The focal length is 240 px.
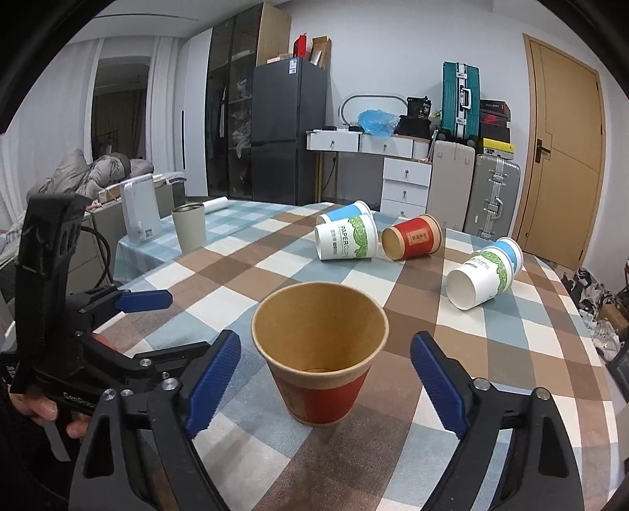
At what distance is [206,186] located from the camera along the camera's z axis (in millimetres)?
3642

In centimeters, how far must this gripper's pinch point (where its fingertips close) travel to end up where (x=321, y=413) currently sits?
5.6

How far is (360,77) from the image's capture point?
2199mm

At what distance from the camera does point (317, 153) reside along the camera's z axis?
2.712 m

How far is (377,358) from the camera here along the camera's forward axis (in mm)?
222

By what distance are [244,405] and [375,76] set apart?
317.6cm

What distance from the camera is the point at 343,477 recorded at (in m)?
0.119

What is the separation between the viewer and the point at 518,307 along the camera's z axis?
0.296 meters

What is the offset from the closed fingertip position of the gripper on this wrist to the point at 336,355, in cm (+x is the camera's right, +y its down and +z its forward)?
(0.8, 2.9, 5.2)

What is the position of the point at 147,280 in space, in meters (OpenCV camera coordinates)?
(-0.292, 0.015, 0.320)

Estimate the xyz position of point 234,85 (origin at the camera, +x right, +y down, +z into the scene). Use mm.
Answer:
(-1356, -2784, 2609)

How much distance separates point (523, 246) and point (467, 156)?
1.740 m

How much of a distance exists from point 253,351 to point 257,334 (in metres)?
0.111

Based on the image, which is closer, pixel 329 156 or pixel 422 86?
pixel 422 86

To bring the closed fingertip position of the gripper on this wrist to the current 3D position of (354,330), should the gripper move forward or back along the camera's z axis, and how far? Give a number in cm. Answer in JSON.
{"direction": "forward", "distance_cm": 3.3}

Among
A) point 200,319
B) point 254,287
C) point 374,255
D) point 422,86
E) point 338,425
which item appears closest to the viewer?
point 338,425

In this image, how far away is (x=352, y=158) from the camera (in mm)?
2717

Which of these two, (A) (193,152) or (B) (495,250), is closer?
(B) (495,250)

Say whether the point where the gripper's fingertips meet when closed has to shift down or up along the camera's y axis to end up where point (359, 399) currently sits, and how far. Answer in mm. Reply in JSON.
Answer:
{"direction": "down", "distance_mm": 71}

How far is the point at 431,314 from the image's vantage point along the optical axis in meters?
0.286

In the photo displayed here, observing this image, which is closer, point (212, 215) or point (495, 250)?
point (495, 250)

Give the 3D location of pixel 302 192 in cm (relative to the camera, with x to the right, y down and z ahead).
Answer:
(-26.3, -95.0, 276.8)

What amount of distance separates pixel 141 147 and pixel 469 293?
15.642ft

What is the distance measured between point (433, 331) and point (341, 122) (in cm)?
299.9

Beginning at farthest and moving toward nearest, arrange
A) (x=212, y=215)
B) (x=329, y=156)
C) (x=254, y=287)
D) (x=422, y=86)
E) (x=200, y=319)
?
1. (x=329, y=156)
2. (x=422, y=86)
3. (x=212, y=215)
4. (x=254, y=287)
5. (x=200, y=319)

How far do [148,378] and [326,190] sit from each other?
10.503 feet

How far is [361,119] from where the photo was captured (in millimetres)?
1924
